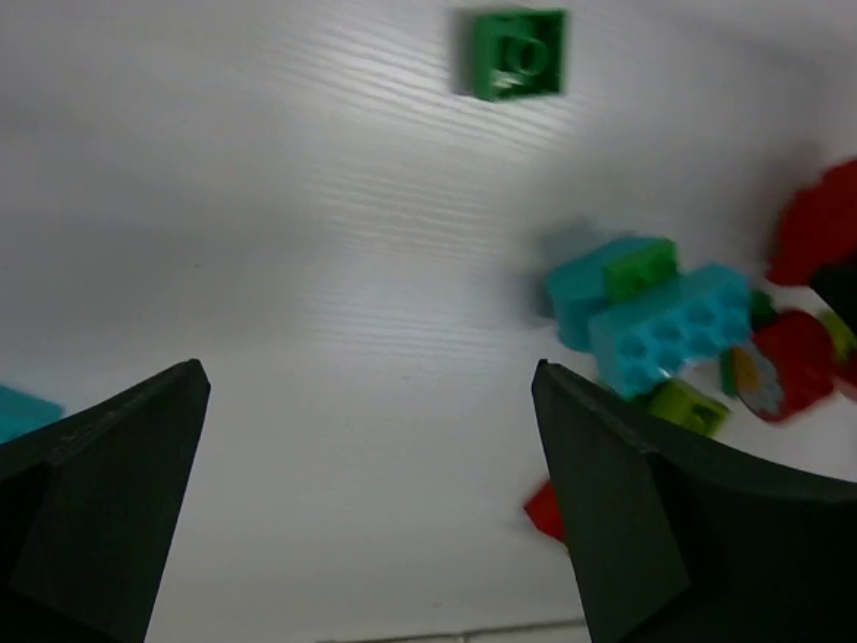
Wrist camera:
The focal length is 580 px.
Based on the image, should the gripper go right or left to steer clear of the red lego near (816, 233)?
Left.
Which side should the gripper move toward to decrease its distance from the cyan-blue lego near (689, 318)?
Right.
